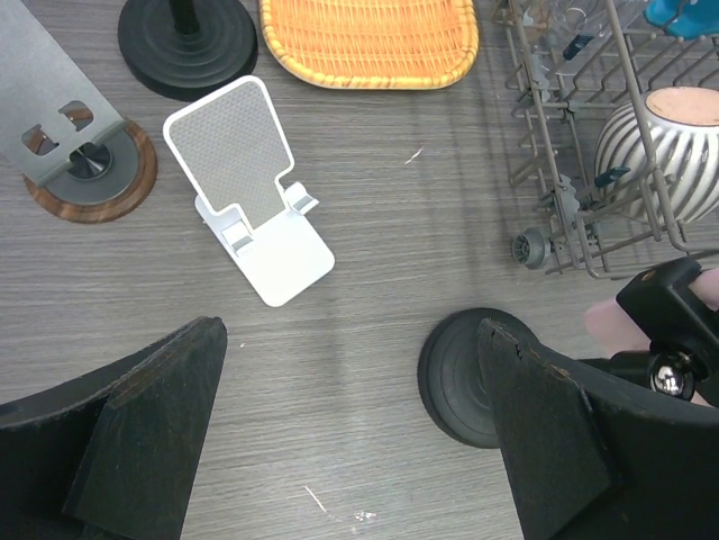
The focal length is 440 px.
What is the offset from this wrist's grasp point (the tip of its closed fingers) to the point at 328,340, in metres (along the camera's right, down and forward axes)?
(-0.022, 0.035, 0.198)

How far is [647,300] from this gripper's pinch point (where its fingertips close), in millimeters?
154

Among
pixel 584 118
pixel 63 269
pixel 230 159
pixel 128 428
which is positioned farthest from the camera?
pixel 584 118

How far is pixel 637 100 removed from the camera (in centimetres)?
24.7

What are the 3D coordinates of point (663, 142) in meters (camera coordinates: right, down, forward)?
(0.204, -0.087, 0.293)

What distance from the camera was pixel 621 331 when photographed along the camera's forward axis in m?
0.24

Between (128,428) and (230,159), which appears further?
(230,159)

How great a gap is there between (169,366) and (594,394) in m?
0.09

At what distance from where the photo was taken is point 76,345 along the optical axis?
1.024 ft

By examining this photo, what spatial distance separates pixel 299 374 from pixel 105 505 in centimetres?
26.3

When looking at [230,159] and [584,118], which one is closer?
[230,159]

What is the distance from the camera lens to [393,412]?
0.34 metres

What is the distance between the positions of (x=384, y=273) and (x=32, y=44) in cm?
27.3

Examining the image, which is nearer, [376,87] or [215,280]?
[215,280]

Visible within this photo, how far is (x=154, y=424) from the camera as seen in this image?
9.6cm

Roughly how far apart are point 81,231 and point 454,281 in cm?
29.7

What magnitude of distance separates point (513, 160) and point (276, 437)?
1.051 ft

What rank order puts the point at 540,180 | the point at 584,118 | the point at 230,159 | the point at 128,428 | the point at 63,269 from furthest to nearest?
the point at 584,118
the point at 540,180
the point at 63,269
the point at 230,159
the point at 128,428

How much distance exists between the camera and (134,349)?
31.9cm

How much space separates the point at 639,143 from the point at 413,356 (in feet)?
0.73

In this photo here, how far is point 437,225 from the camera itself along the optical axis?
386 mm

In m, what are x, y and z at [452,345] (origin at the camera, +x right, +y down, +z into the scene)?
(0.072, 0.058, 0.349)

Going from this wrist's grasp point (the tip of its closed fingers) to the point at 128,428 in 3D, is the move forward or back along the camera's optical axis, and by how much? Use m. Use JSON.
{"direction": "back", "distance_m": 0.064}

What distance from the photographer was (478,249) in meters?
0.39

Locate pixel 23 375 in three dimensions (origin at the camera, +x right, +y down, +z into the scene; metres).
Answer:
(-0.234, 0.071, 0.302)

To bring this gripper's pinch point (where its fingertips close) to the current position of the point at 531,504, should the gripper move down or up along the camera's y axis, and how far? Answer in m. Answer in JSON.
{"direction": "down", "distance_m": 0.038}

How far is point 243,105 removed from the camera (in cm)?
25.2
